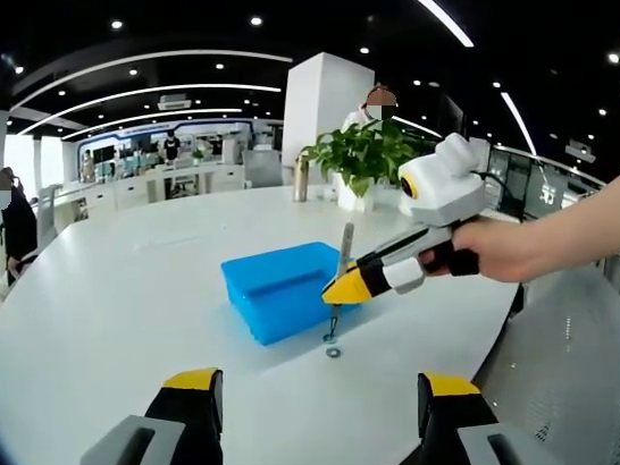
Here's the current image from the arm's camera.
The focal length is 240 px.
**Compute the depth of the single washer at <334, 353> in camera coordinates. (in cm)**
Approx. 23.6 centimetres.

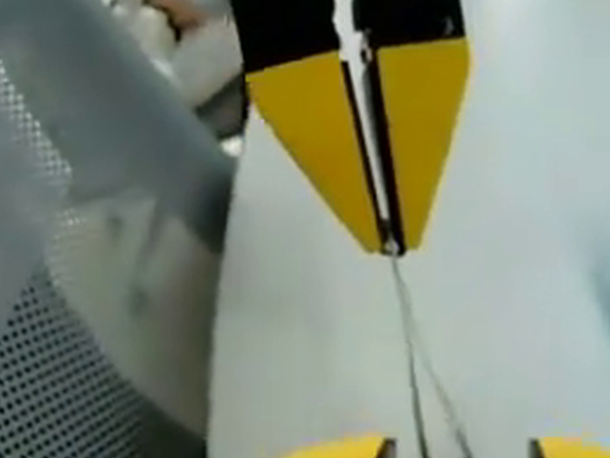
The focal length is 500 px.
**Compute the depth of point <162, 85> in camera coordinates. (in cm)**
Approx. 23.3 centimetres.

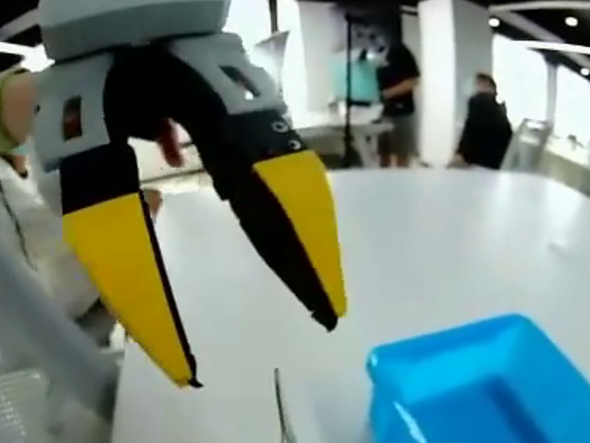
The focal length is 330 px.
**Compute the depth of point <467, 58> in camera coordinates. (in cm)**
Approx. 313.9 centimetres.

